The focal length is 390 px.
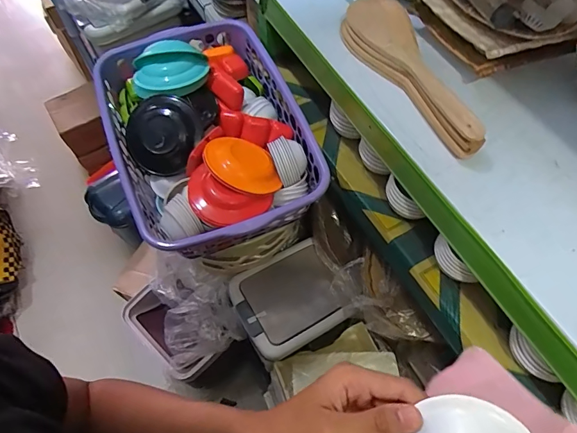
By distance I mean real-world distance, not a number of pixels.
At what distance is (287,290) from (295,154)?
0.934 ft

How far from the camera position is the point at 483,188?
51.7 cm

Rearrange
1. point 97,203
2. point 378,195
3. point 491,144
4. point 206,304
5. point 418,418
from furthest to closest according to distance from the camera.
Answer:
1. point 97,203
2. point 206,304
3. point 378,195
4. point 491,144
5. point 418,418

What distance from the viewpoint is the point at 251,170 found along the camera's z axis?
642 millimetres

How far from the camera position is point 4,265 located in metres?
1.36

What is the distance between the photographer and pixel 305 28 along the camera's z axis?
774mm

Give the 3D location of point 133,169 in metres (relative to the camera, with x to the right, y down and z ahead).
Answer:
(-0.274, -0.083, 0.701)

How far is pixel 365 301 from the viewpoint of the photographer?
27.39 inches

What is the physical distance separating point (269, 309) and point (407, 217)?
0.34 meters

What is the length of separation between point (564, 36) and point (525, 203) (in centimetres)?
23.7

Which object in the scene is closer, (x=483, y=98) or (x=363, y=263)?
(x=483, y=98)

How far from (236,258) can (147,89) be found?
1.155 ft

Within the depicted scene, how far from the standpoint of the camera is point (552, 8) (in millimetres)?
489

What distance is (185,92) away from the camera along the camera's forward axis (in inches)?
28.00

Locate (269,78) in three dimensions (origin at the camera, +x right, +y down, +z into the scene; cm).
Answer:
(-3.7, -27.5, 78.8)

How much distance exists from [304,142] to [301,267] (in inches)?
10.81

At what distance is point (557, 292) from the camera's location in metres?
0.45

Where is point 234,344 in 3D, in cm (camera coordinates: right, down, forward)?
(-13.2, 31.7, 97.3)

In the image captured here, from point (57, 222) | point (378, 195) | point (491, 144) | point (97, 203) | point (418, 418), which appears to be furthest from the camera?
point (57, 222)

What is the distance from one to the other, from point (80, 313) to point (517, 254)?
164.0 centimetres

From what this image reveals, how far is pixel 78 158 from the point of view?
5.236 ft

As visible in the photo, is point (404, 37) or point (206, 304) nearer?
point (404, 37)

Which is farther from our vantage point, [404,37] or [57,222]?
[57,222]
